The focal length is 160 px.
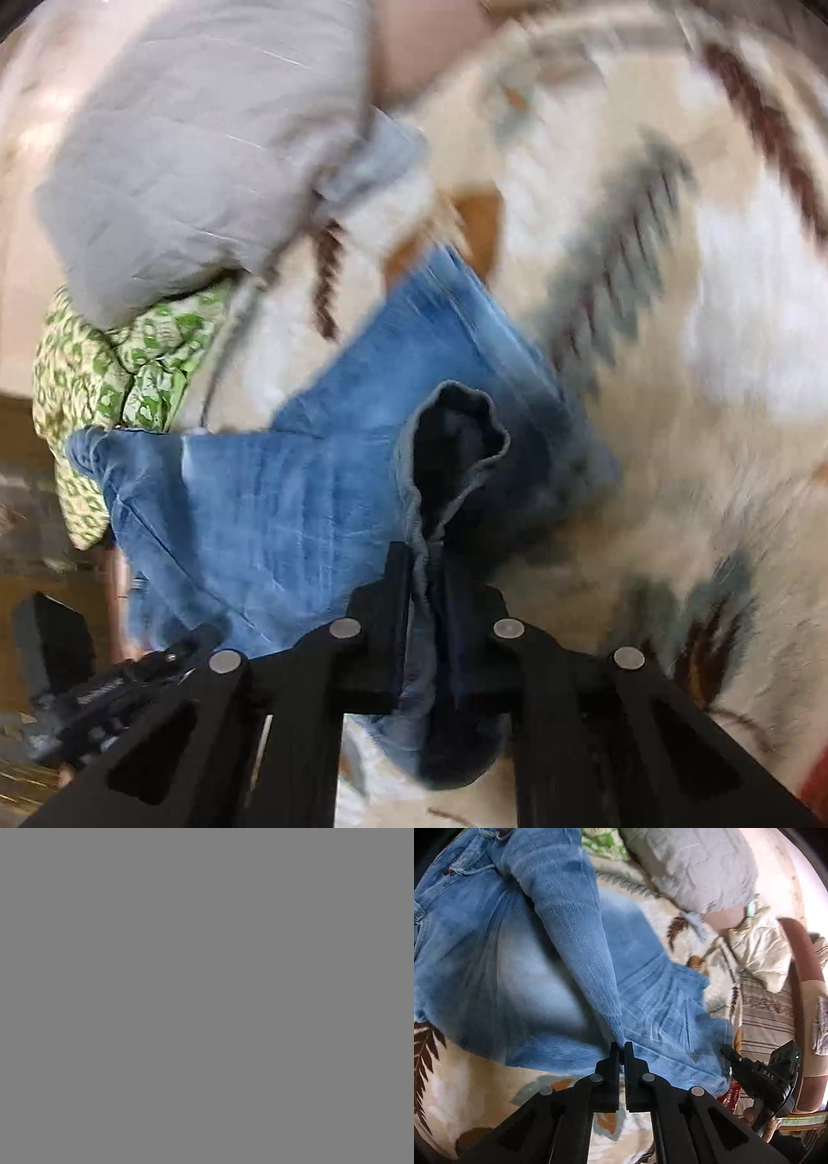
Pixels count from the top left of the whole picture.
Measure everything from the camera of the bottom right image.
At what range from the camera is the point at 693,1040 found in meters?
0.227

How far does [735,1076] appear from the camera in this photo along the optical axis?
0.217 meters

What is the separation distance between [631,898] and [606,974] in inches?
8.07

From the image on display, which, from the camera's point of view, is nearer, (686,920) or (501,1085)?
(501,1085)

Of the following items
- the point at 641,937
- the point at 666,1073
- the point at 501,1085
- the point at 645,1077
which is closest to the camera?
the point at 645,1077

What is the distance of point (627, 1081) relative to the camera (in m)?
0.078

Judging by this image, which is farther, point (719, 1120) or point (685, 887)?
point (685, 887)

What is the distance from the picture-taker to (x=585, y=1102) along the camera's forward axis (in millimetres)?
61

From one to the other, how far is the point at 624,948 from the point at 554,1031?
0.441ft

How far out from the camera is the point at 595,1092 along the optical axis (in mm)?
72

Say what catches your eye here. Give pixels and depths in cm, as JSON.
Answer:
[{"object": "jeans", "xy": [559, 936], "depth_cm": 10.7}]

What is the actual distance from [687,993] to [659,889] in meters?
0.226

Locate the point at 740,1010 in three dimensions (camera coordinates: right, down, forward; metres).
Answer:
(0.443, 0.017, 0.462)

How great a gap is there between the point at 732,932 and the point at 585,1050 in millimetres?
617

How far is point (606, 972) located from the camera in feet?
0.385

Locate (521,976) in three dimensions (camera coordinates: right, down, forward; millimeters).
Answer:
(-83, -25, 115)

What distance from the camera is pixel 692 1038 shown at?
0.227 metres

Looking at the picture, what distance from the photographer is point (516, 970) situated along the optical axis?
112mm
